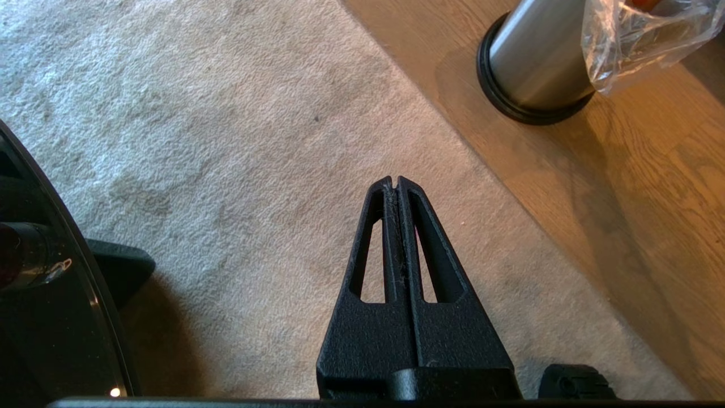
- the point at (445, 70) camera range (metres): 0.71
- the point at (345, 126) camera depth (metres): 0.70
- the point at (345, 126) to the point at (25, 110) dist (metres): 0.61
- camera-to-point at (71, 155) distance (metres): 0.70
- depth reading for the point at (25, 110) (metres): 0.71
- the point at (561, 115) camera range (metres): 0.69
